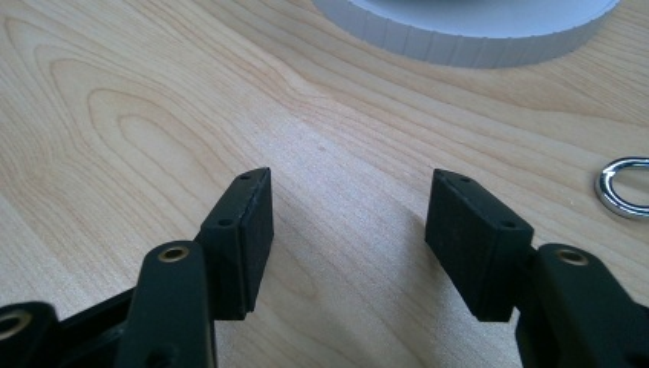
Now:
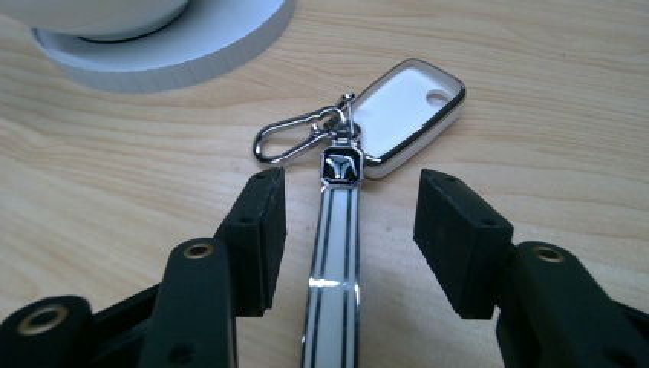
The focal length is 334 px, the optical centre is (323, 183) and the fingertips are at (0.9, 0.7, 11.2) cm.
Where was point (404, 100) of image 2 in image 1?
out of view
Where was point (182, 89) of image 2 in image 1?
[475, 71]
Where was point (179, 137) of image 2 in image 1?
[481, 133]
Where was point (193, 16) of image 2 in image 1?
out of view
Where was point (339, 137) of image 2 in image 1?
out of view
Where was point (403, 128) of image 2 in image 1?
out of view
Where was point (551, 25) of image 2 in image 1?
out of view
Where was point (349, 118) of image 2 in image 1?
out of view
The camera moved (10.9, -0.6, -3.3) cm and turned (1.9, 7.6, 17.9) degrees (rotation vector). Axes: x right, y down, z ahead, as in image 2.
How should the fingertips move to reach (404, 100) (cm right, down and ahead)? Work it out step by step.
Match in image 1: out of view, so can't triangulate
Estimated depth ≈ 15.5 cm
Right of the camera = (x - centre x) * depth / focal length = (404 - 323) * 15.5 / 334 = 3.8 cm
Down from the camera = (y - centre y) * depth / focal length = (100 - 183) * 15.5 / 334 = -3.9 cm
Offset = (right, down, depth) - fingertips = (3.8, -3.9, 15.5) - (0.9, 0.7, 11.2) = (2.9, -4.6, 4.3) cm
Is that point where the fingertips would close? no
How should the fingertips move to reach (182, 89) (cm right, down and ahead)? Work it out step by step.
Match in image 1: (475, 71)
Lens distortion: small
With the camera's turn undone = (475, 71) rotated by (-1.9, -7.6, -17.9) degrees = (386, 55)
Disparity in x = 386 - 182 = 204 px
Pixels from centre = 386 - 323 = 63 px
Depth = (focal length * move right - pixels from centre * move ahead) / disparity = (334 * 10.9 - 63 * (-3.3)) / 204 = (3640.6 - (-207.9)) / 204 = 3848.5 / 204 = 18.9 cm
Right of the camera = (x - centre x) * depth / focal length = (182 - 323) * 18.9 / 334 = -8.0 cm
Down from the camera = (y - centre y) * depth / focal length = (89 - 183) * 18.9 / 334 = -5.3 cm
Offset = (right, down, depth) - fingertips = (-8.0, -5.3, 18.9) - (0.9, 0.7, 11.2) = (-8.9, -6.0, 7.7) cm
Is that point where the fingertips would close? no
